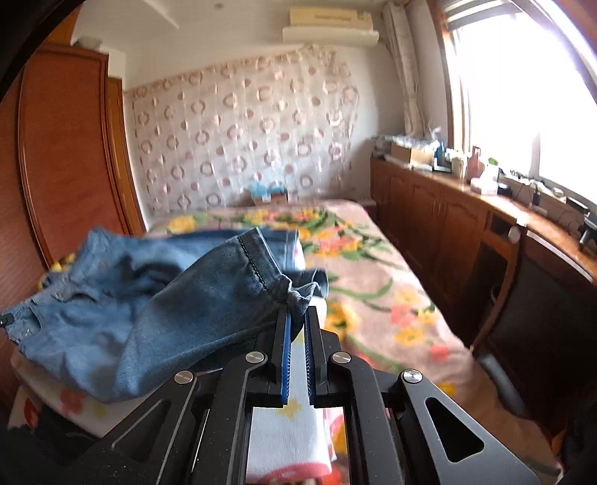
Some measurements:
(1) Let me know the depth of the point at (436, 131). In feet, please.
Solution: Approx. 4.5 feet.
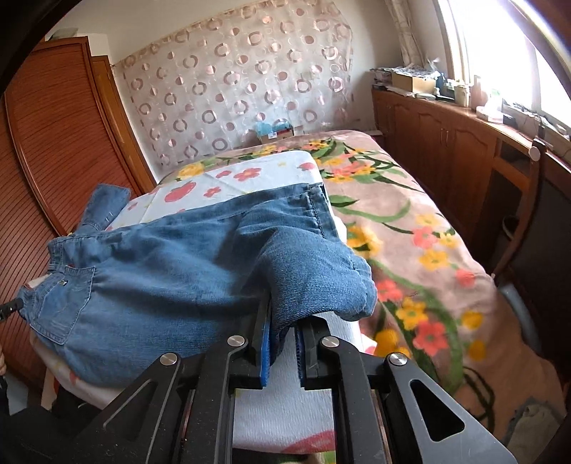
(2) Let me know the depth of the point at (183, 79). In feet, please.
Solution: Approx. 4.7 feet.
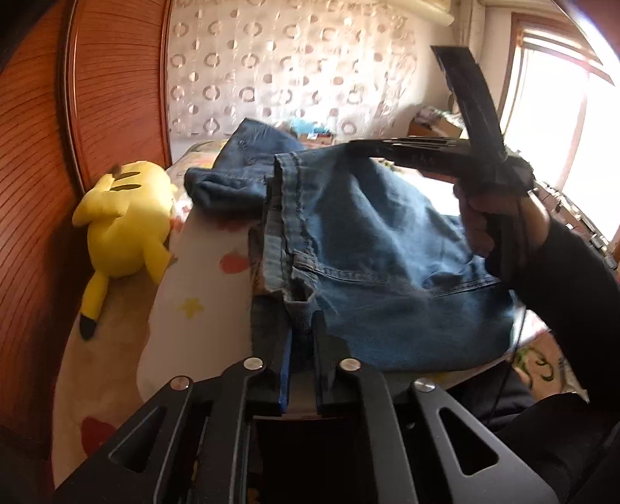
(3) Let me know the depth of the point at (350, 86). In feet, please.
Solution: Approx. 5.4 feet.
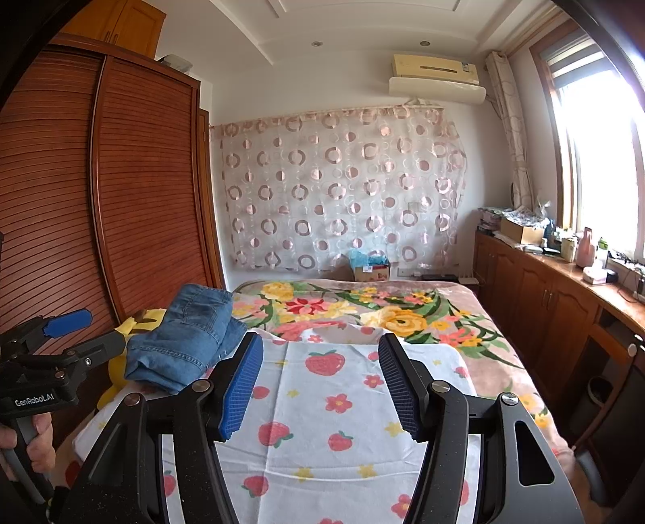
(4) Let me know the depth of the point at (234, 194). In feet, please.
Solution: Approx. 7.5 feet.
